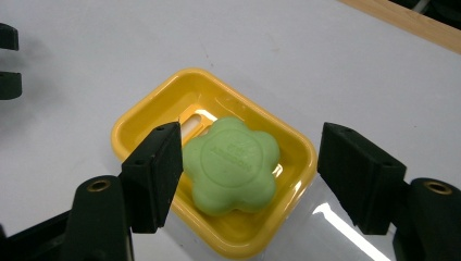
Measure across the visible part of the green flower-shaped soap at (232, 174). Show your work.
Physical size: about 6.0 cm
Opposite edges: (227, 116), (236, 208)
Apparent size = sqrt((236 - 227)^2 + (208 - 116)^2) = 92 px
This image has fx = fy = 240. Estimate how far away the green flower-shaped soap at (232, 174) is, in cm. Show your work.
Depth = focal length * physical size / apparent size = 240 * 6.0 / 92 = 15.7 cm
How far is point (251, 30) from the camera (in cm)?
26.9
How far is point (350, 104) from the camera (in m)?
0.22
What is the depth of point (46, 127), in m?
0.21
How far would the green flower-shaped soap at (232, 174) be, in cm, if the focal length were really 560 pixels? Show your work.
Depth = focal length * physical size / apparent size = 560 * 6.0 / 92 = 36.5 cm
